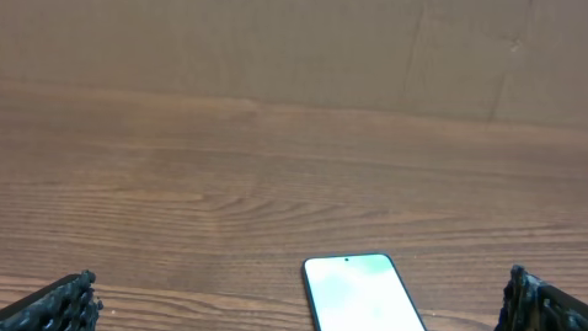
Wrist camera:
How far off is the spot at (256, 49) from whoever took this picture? 22.8 in.
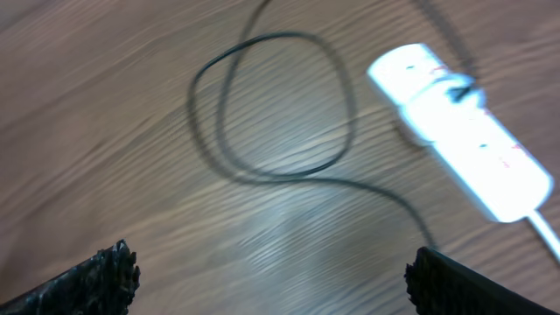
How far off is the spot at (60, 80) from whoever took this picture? 15.7 in.
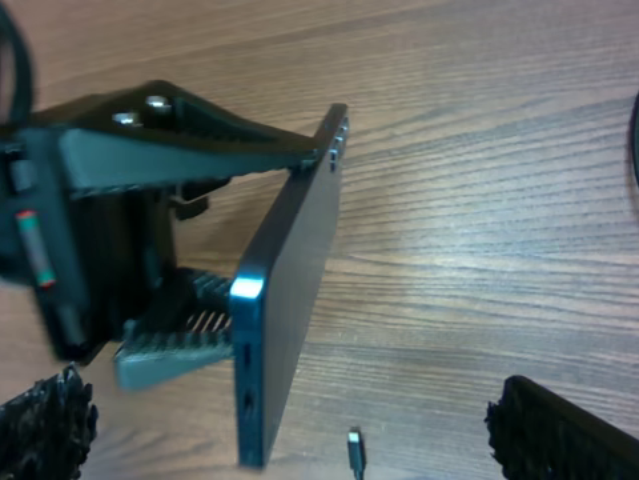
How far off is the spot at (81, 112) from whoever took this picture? 4.8 in.
